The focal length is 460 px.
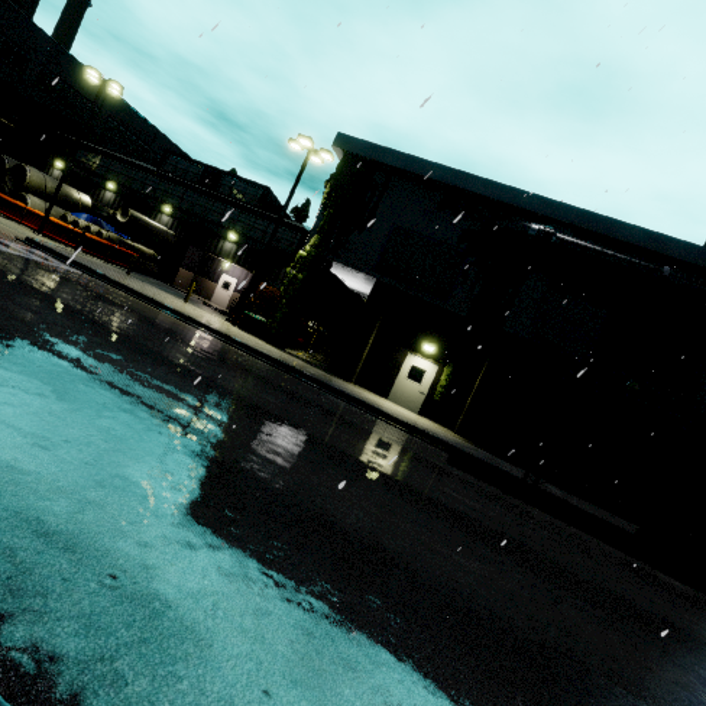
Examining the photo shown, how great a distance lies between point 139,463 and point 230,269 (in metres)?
32.7

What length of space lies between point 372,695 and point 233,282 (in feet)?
114

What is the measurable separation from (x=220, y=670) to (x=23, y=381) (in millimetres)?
4704

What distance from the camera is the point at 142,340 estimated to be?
1138 centimetres

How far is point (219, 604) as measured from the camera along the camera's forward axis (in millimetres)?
3507

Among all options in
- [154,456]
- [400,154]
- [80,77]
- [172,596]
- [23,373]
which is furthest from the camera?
[80,77]

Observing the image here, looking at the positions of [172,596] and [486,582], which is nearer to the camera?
[172,596]

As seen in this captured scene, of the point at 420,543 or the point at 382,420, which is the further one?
the point at 382,420

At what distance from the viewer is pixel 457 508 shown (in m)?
9.48

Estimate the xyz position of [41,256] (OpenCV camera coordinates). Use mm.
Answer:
(-12967, -3999, 18370)

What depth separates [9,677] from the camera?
226 centimetres

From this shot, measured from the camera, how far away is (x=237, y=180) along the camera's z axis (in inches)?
1474

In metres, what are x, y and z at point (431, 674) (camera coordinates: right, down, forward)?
(0.63, 2.63, 3.92)

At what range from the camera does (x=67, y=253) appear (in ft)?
70.7

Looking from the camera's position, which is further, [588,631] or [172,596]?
[588,631]

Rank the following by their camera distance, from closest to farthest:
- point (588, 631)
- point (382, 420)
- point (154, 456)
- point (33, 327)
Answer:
point (154, 456) → point (588, 631) → point (33, 327) → point (382, 420)

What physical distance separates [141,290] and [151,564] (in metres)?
19.3

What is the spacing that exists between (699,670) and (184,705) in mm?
7592

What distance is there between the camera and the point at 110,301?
15.1 metres

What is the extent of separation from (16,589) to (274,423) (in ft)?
21.8

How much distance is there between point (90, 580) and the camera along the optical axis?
311 cm

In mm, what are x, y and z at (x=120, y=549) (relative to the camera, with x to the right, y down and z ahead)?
(-1822, 1529, 3567)

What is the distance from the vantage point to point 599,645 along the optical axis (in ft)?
20.0
